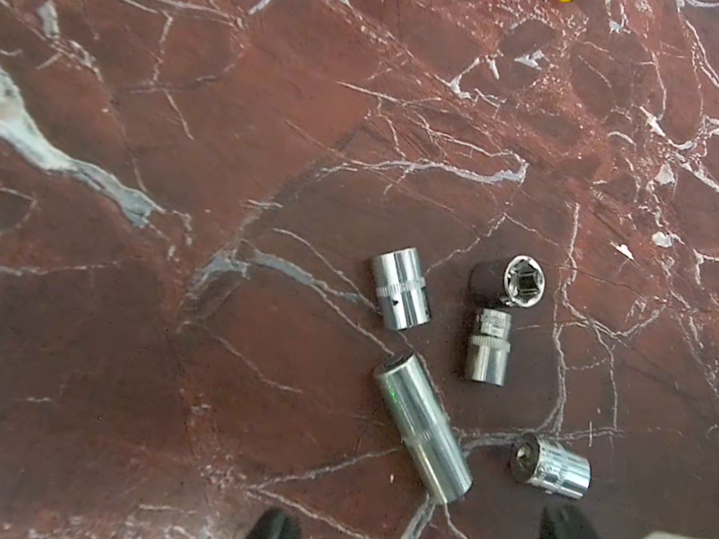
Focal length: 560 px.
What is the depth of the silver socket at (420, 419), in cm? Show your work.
Actual size ≈ 5.0 cm
Edges: (394, 359), (456, 499)
Size in the image = sqrt((456 - 394)^2 + (499 - 359)^2) = 153 px
Depth = focal length * actual size / size in the image = 560 * 5.0 / 153 = 18.3 cm
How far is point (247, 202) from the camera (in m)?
0.190
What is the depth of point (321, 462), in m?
0.188
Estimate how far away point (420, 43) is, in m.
0.231
